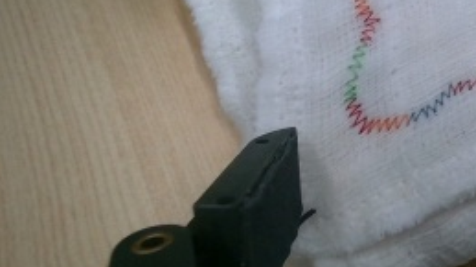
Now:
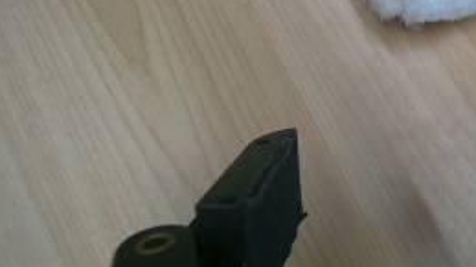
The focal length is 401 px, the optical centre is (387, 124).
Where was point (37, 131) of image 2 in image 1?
hidden
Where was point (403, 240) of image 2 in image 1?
out of view
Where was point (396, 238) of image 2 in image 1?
out of view
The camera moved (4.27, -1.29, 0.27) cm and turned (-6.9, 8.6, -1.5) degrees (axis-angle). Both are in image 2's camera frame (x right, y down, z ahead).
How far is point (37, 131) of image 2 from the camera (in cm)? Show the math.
Same point in image 1: hidden, so can't triangulate
Depth by eye ≈ 11.2 cm
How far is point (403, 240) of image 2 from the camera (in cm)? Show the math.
Same point in image 1: out of view, so can't triangulate
Depth by eye ≈ 12.8 cm
